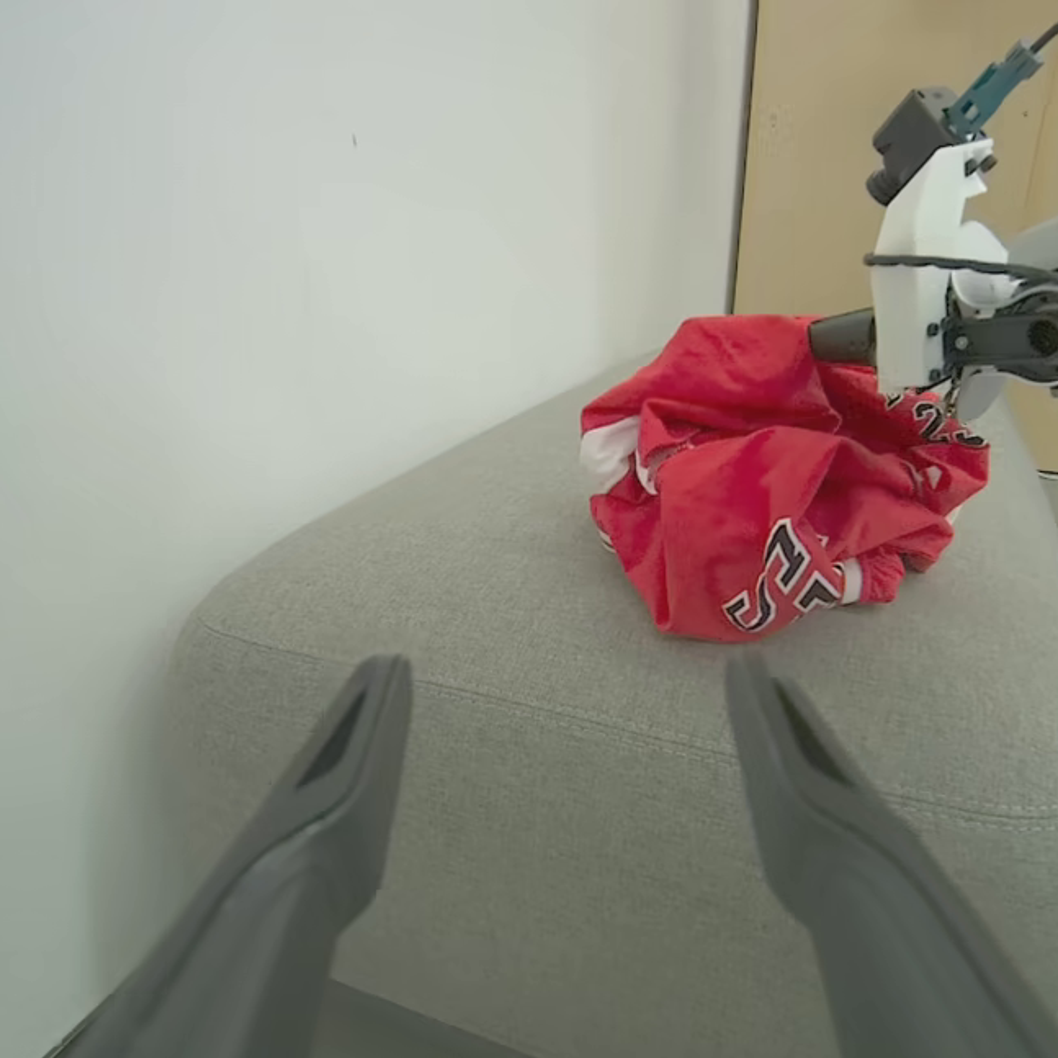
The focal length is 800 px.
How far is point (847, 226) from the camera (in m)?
1.707
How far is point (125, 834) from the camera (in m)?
0.550
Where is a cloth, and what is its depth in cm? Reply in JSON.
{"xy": [785, 484], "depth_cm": 36.1}
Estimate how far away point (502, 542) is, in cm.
49.6
